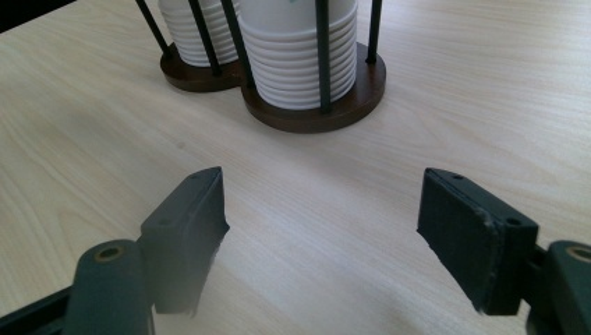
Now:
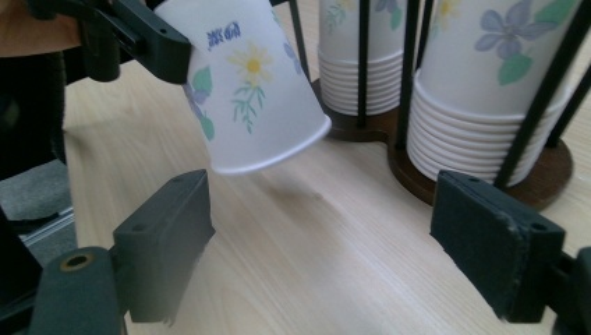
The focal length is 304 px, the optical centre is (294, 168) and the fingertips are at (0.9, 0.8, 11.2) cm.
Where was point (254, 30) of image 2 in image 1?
out of view
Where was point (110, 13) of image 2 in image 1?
out of view
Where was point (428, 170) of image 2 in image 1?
[273, 99]
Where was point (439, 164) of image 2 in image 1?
[279, 90]
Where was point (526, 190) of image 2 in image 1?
[350, 100]
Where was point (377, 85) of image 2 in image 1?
[220, 32]
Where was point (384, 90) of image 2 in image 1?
[228, 36]
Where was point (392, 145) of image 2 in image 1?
[244, 86]
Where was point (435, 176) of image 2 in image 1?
[280, 103]
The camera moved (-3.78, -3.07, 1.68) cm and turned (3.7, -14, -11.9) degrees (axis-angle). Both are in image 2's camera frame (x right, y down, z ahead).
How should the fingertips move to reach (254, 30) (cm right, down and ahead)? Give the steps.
In image 1: out of view, so can't triangulate
Depth by eye ≈ 13.1 cm
Right of the camera = (x - centre x) × depth / focal length = (254 - 294) × 13.1 / 304 = -1.7 cm
Down from the camera = (y - centre y) × depth / focal length = (30 - 168) × 13.1 / 304 = -5.9 cm
Offset = (right, down, depth) - fingertips = (-1.7, -5.9, 13.1) - (0.9, 0.8, 11.2) = (-2.6, -6.7, 1.9) cm
Between the fingers? no
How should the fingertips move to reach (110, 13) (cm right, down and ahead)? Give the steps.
In image 1: out of view, so can't triangulate
Depth by eye ≈ 13.2 cm
Right of the camera = (x - centre x) × depth / focal length = (110 - 294) × 13.2 / 304 = -8.0 cm
Down from the camera = (y - centre y) × depth / focal length = (13 - 168) × 13.2 / 304 = -6.7 cm
Offset = (right, down, depth) - fingertips = (-8.0, -6.7, 13.2) - (0.9, 0.8, 11.2) = (-8.9, -7.5, 2.0) cm
Between the fingers? no
